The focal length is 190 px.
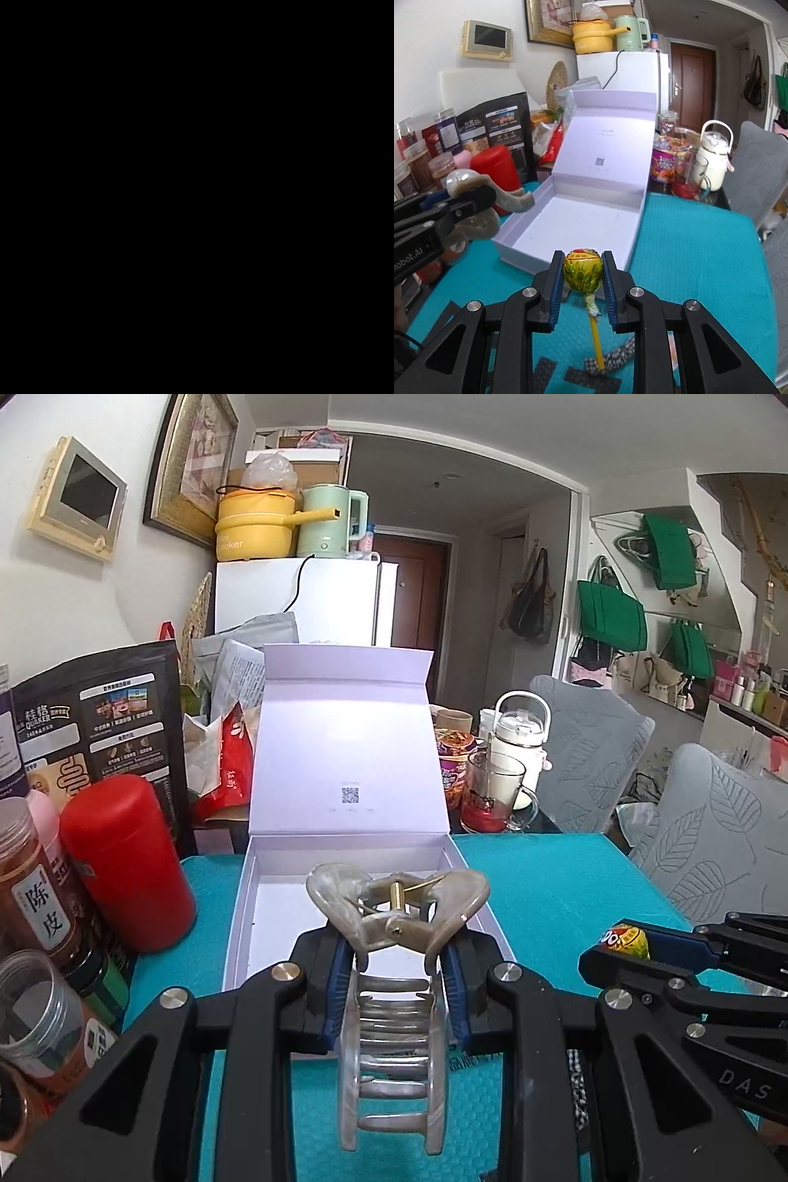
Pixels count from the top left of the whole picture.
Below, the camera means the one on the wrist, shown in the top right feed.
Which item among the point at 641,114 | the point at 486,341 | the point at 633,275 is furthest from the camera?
the point at 641,114

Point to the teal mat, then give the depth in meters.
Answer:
(693,258), 0.285 meters

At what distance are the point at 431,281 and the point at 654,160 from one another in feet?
2.03

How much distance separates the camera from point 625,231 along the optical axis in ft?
1.16

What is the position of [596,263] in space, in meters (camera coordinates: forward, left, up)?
(0.098, -0.003, -0.036)

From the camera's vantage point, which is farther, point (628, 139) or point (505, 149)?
point (628, 139)

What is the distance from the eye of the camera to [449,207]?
0.10 m

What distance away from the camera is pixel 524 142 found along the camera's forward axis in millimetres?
456

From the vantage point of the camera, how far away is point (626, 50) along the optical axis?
30.00 inches

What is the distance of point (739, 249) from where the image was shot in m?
0.27

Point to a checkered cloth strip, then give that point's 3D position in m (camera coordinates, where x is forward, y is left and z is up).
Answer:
(611, 358), at (0.149, -0.026, -0.177)

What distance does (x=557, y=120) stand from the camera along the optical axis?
2.158 ft

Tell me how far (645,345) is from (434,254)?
0.338 ft

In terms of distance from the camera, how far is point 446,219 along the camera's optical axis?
88mm

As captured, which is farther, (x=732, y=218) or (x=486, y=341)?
(x=732, y=218)

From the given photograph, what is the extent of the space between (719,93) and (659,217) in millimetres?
3645

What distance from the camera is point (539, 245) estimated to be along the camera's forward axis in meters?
0.33

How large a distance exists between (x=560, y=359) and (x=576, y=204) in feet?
1.05

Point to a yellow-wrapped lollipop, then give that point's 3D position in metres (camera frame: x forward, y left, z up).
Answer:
(583, 268), at (0.095, 0.004, -0.038)

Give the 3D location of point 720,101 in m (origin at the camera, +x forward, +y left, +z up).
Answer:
(2.468, -2.378, 1.772)

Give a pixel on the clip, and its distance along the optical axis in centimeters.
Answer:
(480,225), 13.5 centimeters
